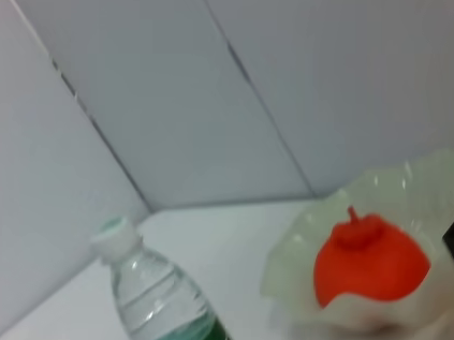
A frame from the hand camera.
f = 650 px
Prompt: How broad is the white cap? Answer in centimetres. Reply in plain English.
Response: For the white cap, the width is 3.0 cm.

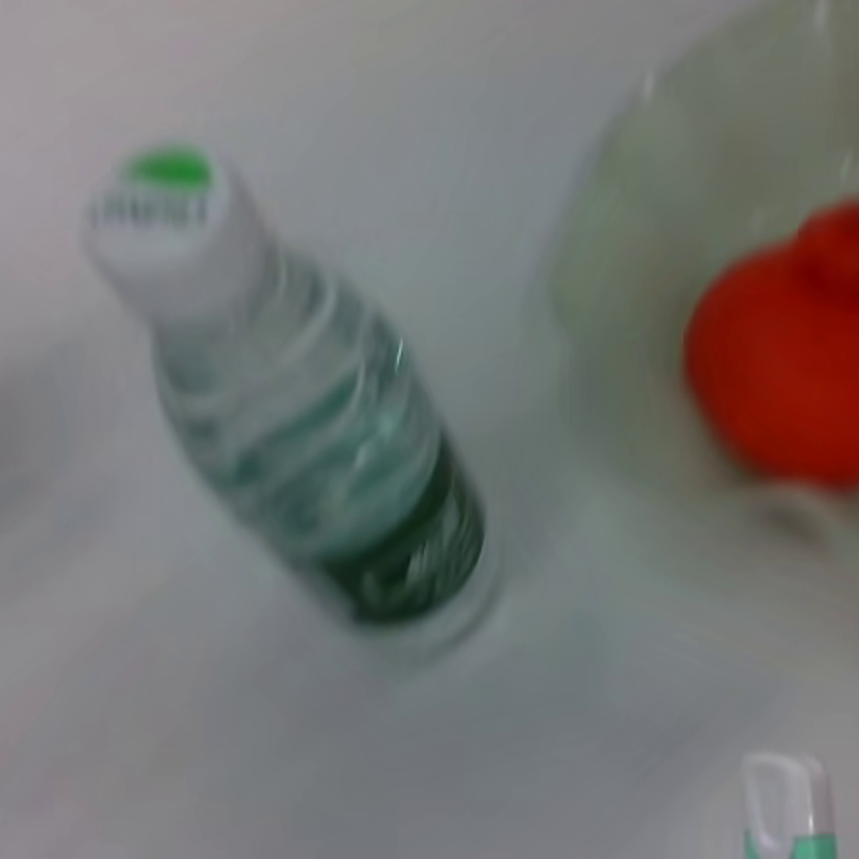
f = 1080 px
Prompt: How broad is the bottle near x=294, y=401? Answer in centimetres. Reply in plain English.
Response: For the bottle near x=294, y=401, the width is 5.6 cm.

